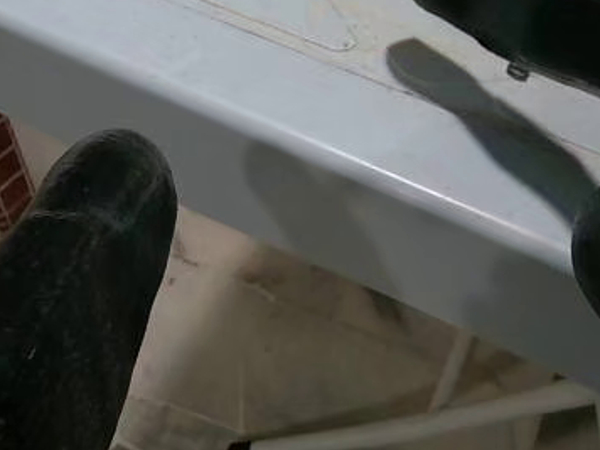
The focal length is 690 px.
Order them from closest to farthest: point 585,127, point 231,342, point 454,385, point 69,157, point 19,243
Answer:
point 19,243 < point 69,157 < point 585,127 < point 454,385 < point 231,342

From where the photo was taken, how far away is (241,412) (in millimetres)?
866

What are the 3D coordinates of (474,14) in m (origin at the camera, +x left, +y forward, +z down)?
(-0.039, 0.146, -0.047)

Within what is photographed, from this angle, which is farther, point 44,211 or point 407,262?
point 407,262

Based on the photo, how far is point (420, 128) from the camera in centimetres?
15.9

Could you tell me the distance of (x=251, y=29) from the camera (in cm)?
17.8

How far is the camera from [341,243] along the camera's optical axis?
0.17 metres

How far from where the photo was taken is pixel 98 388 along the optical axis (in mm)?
75

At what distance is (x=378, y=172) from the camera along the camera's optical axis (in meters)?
0.15

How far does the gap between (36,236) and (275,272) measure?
892 millimetres

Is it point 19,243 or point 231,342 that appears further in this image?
point 231,342

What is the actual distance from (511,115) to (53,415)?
0.426 ft

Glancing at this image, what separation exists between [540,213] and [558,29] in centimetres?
4.0

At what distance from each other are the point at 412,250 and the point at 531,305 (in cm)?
2.9

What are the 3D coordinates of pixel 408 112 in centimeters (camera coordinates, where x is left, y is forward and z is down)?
(-2.6, 16.2, -2.7)

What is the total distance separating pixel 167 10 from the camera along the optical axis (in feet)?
0.59

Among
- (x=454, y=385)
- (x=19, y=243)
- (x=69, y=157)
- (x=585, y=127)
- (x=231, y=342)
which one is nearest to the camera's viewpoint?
(x=19, y=243)

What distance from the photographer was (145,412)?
86.6cm

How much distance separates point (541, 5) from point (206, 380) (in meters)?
0.81

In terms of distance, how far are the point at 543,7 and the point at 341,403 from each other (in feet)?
2.59

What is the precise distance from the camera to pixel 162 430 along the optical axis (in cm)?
85.6

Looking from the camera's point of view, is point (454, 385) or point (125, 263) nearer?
point (125, 263)

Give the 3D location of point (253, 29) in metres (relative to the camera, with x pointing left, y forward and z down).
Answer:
(0.012, 0.178, -0.052)
